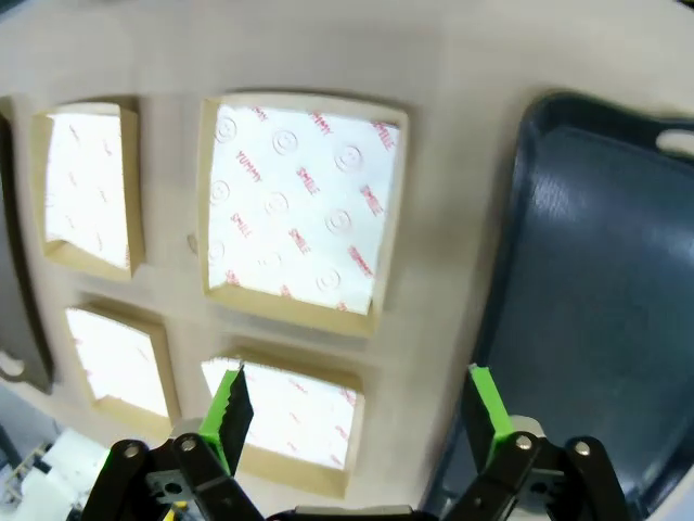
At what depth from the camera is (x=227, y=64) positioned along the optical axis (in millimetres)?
241

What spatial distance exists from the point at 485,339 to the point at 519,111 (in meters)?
0.155

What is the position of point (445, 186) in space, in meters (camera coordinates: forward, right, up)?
(0.245, 0.062, 0.054)

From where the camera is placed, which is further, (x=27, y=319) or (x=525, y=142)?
(x=27, y=319)

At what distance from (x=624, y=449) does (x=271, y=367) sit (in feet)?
1.140

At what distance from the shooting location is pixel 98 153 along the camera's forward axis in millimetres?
286

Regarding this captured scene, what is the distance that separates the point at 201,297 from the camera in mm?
318

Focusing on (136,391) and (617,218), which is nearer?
(617,218)

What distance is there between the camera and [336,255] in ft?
0.910

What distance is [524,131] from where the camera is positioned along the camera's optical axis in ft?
0.640

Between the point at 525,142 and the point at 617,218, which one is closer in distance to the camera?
the point at 525,142

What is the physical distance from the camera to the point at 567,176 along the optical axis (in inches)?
8.69

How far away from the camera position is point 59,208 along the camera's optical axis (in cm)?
31.9

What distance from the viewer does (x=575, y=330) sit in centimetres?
25.6

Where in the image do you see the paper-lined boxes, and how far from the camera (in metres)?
(298, 212), 0.271 metres

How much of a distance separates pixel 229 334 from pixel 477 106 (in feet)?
0.861

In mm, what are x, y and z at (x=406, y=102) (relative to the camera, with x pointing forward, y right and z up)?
(230, 36, 104)

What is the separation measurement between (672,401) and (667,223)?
178mm
